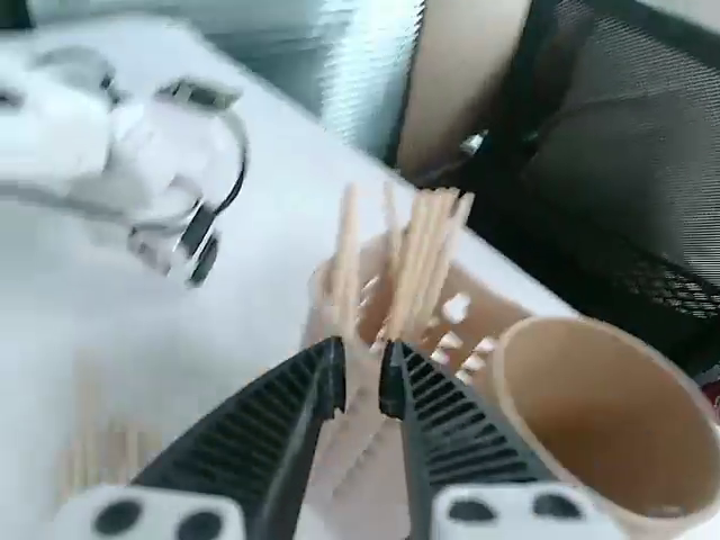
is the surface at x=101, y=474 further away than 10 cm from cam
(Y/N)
Y
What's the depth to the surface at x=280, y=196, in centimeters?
42.2
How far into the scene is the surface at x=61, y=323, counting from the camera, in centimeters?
29.8
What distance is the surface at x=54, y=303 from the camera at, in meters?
0.305
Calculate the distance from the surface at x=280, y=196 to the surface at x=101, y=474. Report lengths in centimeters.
24.1
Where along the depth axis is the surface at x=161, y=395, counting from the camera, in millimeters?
290
